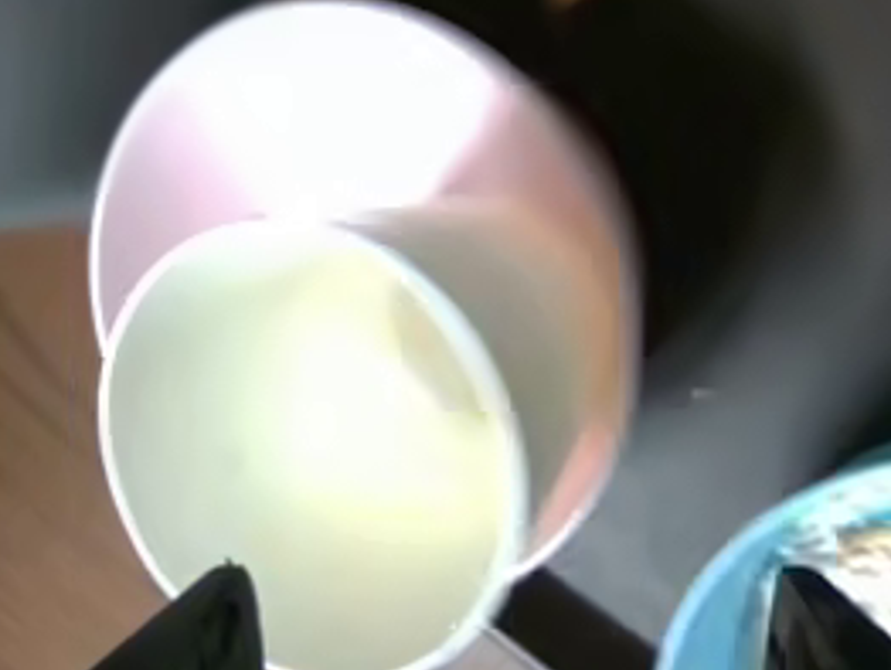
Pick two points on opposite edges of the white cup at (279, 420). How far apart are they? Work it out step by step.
Actual span ~ 7.3 cm
Edge pixels: (127, 306), (505, 589)
Apparent span = sqrt((505 - 127)**2 + (589 - 306)**2) = 472 px
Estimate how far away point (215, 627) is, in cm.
9.0
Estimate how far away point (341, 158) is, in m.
0.24
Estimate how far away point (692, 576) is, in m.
0.25
